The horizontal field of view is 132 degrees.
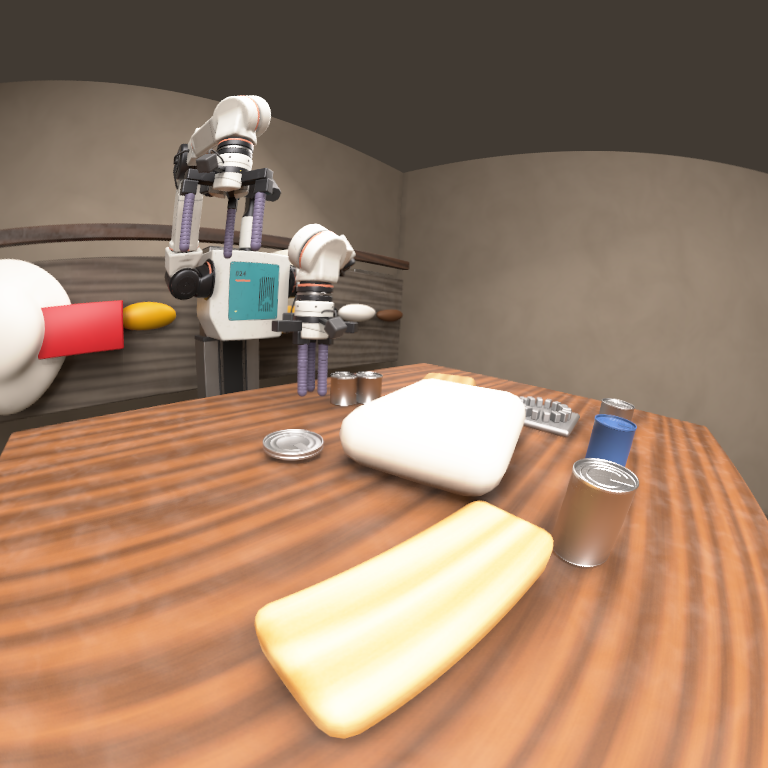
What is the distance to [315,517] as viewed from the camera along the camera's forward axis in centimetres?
31.2

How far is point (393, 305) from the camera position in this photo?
2362mm

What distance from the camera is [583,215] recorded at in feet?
6.223

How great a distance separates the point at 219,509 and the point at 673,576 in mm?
465

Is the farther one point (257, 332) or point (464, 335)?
point (464, 335)

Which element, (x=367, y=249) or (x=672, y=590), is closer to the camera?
(x=672, y=590)

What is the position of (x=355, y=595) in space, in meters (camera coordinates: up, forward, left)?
(-0.122, 0.164, 0.016)

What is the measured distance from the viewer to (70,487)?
26.3 centimetres

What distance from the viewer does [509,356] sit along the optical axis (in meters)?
2.487

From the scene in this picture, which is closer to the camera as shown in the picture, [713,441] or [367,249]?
[713,441]

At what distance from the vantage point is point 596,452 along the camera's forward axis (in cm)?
39.3

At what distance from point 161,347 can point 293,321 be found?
1100 millimetres

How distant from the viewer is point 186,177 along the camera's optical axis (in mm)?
375

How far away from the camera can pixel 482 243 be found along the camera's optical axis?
2.478 m

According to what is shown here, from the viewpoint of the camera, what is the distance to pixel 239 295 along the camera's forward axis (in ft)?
3.233

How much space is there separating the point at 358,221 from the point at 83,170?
2.141m

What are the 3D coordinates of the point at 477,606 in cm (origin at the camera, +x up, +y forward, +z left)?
(-12.9, 15.8, -5.4)

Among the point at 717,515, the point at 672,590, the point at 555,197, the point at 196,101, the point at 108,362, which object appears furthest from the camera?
the point at 555,197

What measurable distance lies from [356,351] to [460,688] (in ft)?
6.855

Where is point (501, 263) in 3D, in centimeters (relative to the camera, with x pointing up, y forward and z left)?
(95.4, 240.4, -93.0)

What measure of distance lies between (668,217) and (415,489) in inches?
99.74

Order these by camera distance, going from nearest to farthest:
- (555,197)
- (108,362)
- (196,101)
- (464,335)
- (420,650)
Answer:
(420,650)
(108,362)
(196,101)
(555,197)
(464,335)

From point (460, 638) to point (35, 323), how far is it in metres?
1.333
